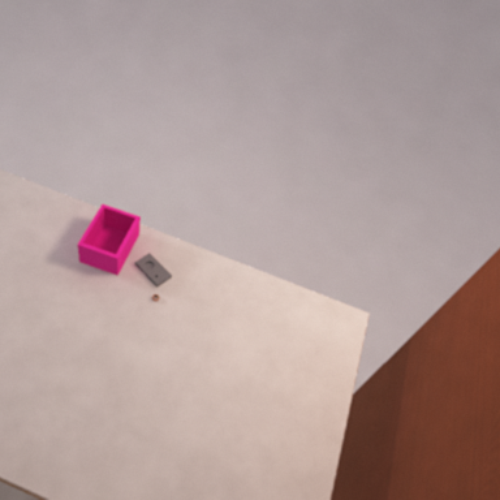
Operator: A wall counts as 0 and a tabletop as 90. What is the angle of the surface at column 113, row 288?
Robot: approximately 90°
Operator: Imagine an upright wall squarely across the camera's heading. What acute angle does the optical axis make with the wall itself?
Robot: approximately 38°
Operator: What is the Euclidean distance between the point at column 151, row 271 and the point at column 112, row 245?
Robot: approximately 10.3cm
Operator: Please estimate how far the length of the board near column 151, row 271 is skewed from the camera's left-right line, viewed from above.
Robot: approximately 44°
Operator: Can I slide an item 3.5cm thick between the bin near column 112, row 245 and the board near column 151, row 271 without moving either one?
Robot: no
